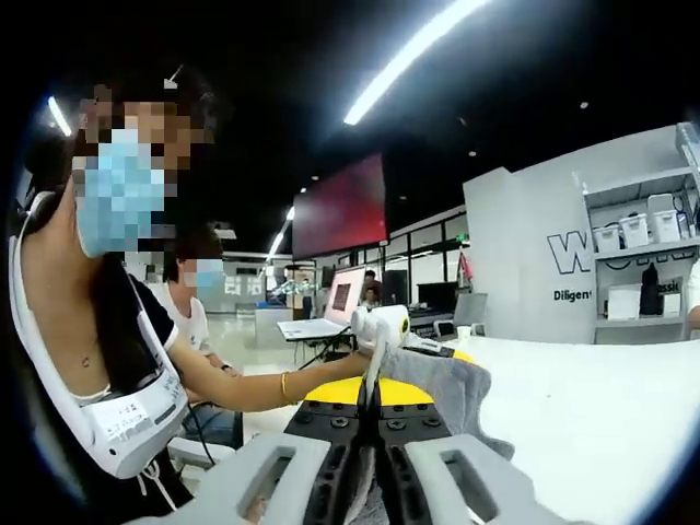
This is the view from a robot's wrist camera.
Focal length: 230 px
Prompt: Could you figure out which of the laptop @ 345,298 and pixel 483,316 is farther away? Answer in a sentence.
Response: The more distant is pixel 483,316.

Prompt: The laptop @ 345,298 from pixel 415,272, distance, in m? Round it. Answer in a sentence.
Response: It comes to 4.2 meters.

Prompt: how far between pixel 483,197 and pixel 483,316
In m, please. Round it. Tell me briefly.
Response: Around 1.6 meters.

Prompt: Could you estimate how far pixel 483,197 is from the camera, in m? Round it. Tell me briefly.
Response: Approximately 2.7 meters.

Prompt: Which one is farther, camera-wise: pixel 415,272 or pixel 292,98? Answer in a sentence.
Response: I think pixel 415,272.

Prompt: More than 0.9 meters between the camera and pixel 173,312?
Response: nope

